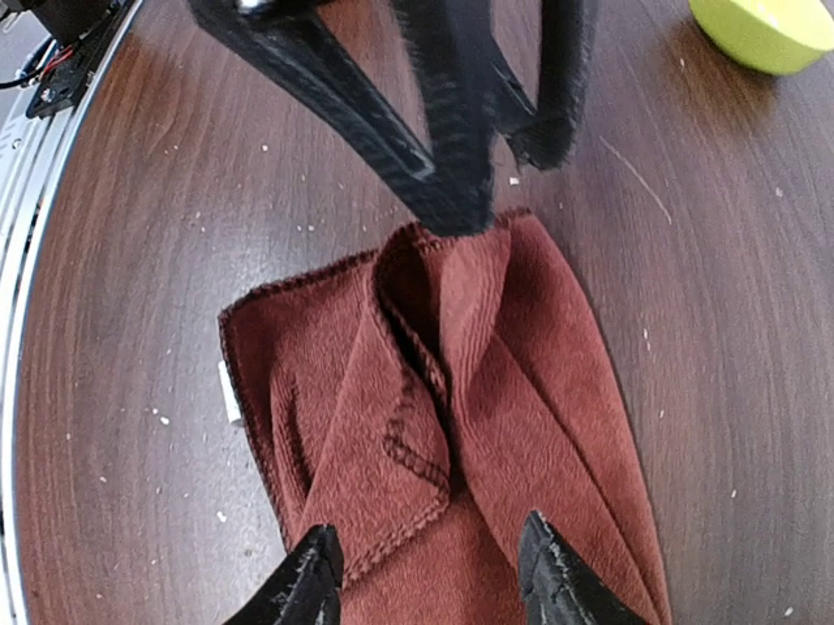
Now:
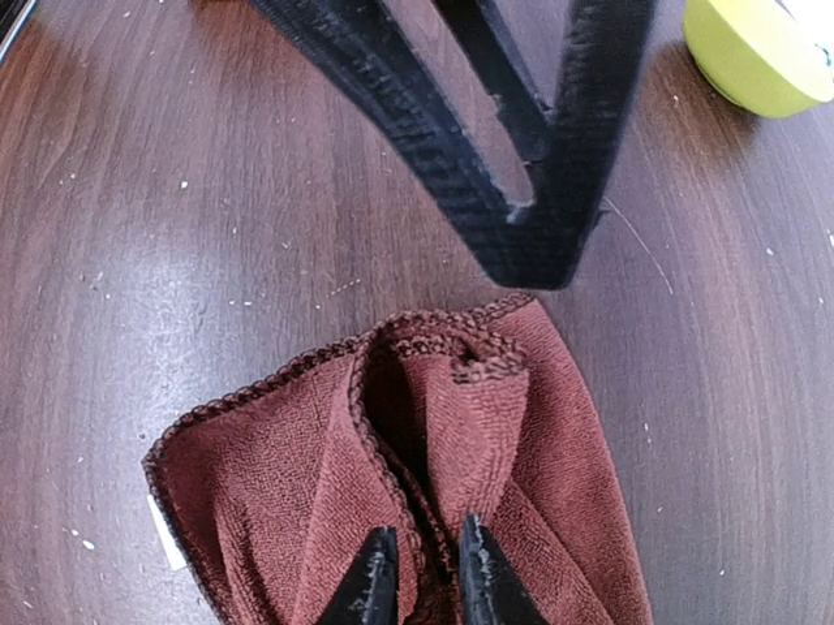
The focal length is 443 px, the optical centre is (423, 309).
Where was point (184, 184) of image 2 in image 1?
[265, 147]
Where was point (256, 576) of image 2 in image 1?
[296, 436]
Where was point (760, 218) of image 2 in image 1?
[769, 163]
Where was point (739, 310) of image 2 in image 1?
[743, 241]
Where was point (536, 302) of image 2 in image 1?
[533, 217]
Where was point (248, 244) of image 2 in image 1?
[313, 186]
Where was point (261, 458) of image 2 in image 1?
[311, 337]
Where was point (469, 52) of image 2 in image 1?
moved
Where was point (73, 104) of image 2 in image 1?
[173, 96]
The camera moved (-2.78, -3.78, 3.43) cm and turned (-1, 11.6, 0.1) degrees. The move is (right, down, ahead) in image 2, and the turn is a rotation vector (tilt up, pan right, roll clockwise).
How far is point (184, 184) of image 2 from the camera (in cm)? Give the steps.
Match in image 1: (265, 147)
Lens distortion: too large to triangulate
Estimated depth ≈ 15.3 cm
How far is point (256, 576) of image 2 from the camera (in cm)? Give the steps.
Match in image 1: (296, 436)
Lens distortion: too large to triangulate
Estimated depth ≈ 11.4 cm
